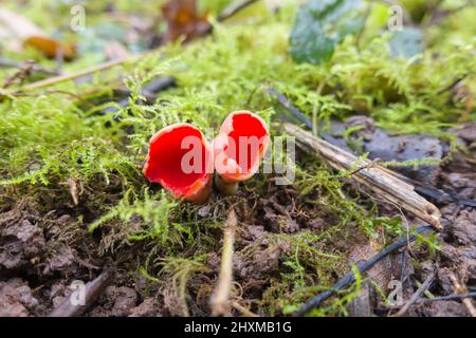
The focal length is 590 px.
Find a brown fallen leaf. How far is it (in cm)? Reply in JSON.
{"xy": [51, 48], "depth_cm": 53.7}
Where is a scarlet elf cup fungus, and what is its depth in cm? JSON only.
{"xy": [239, 149], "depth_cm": 33.1}
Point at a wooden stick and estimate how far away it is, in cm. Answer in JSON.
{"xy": [370, 175], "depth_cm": 34.0}
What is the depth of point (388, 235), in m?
0.330
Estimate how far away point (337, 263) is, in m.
0.315
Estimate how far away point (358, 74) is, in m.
0.418
